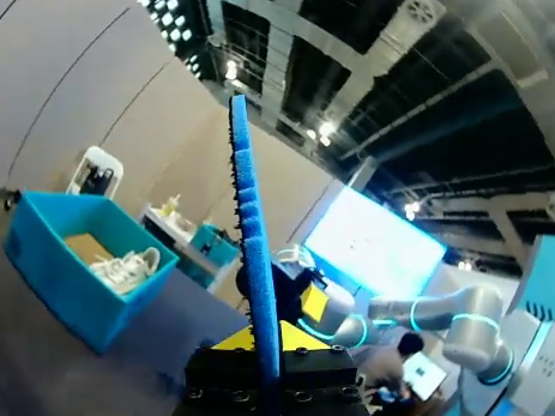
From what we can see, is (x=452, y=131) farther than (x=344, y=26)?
Yes

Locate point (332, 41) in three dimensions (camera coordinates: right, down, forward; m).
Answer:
(0.956, -2.917, 3.655)

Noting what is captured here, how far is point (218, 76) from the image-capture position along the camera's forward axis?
6.544 metres

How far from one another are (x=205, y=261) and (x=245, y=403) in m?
1.707

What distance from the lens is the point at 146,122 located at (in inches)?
85.05

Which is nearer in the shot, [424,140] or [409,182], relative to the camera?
[424,140]

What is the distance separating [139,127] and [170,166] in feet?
1.853

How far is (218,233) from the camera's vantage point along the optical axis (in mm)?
1834

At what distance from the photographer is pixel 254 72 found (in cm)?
630.0

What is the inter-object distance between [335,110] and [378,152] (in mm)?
1626

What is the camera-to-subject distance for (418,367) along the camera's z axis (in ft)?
6.289

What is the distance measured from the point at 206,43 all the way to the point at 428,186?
6.860 meters

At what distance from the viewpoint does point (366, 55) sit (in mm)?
3538

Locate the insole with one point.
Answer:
(249, 245)

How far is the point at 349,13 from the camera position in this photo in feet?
9.827

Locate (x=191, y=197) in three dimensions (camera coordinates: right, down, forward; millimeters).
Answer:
(-879, -117, 2487)

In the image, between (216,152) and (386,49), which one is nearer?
(216,152)

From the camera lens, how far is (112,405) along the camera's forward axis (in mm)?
232
